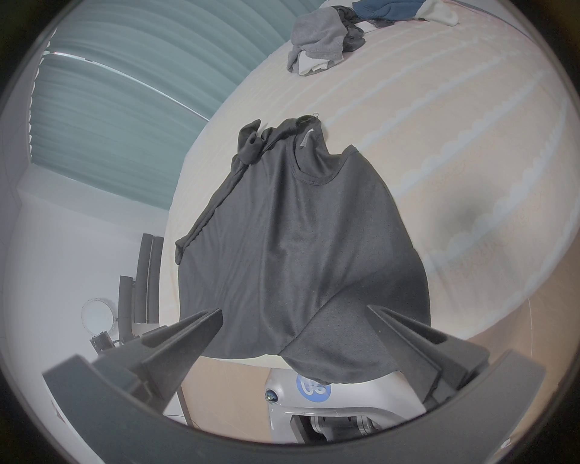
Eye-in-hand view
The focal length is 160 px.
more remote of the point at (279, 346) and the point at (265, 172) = The point at (265, 172)
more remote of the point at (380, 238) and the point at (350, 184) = The point at (350, 184)
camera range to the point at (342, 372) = 4.5 in
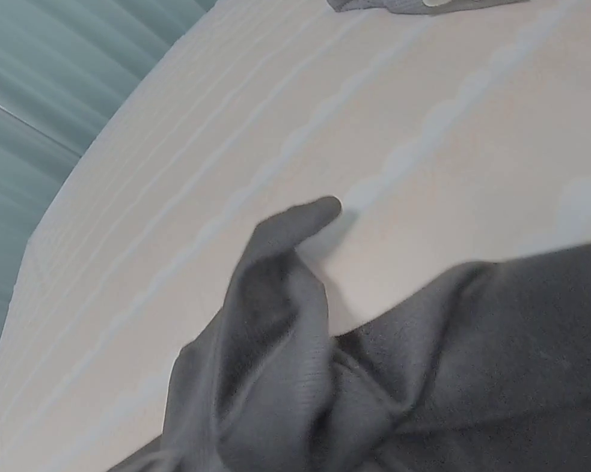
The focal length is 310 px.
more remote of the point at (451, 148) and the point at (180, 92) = The point at (180, 92)
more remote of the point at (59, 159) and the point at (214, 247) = The point at (59, 159)
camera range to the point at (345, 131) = 7.3 in
